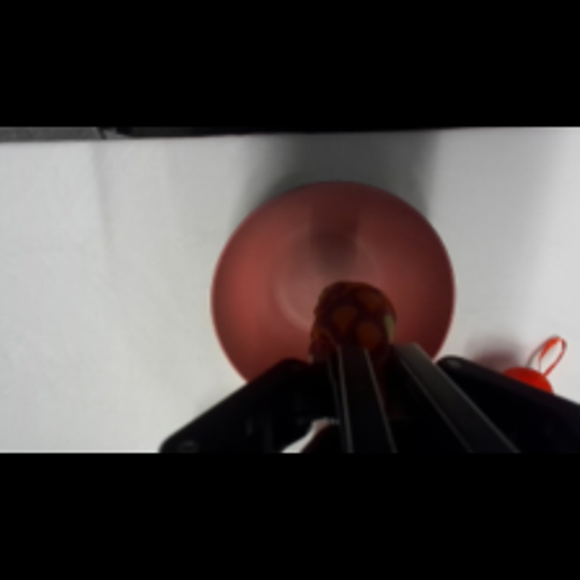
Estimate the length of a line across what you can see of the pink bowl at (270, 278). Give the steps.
Real span ≈ 16.8 cm
Edges: (213, 291), (449, 261)
Span in the image = √((449 − 213)² + (291 − 261)²) = 238 px
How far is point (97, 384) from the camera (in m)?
0.32
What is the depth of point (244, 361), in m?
0.25
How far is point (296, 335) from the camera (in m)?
0.29
